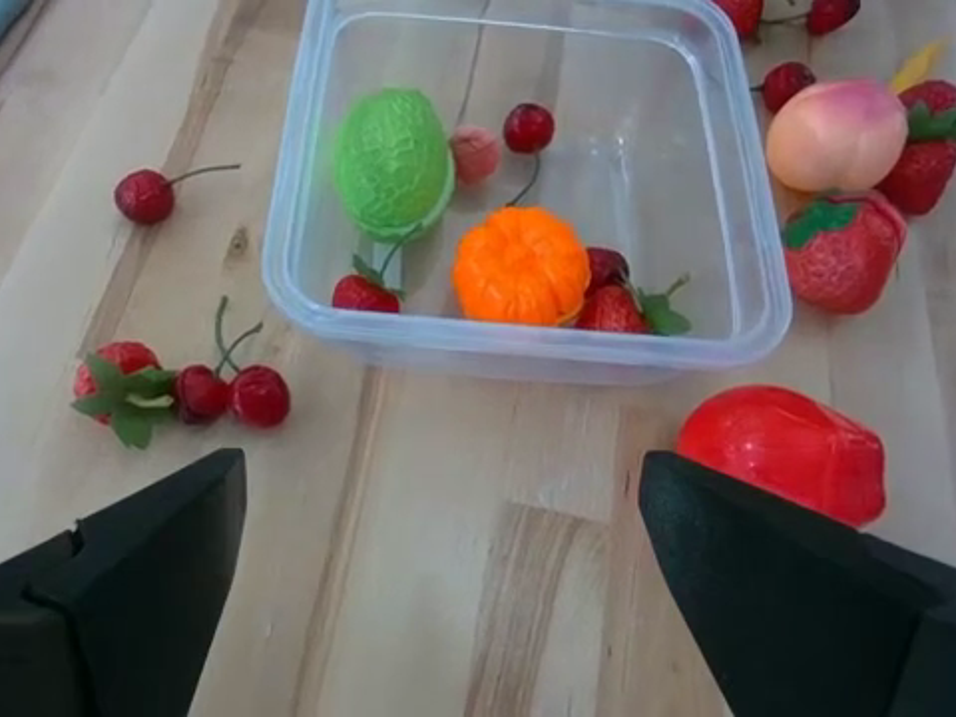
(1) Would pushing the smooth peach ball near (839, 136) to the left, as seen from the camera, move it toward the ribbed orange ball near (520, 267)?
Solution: yes
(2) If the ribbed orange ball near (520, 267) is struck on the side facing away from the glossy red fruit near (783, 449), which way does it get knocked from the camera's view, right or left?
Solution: right
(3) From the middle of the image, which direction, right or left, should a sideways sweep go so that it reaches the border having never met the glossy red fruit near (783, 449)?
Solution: left
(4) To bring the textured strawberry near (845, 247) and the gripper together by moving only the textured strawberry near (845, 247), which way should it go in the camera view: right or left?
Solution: left
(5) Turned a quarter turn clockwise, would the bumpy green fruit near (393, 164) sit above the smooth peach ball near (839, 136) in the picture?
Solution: yes
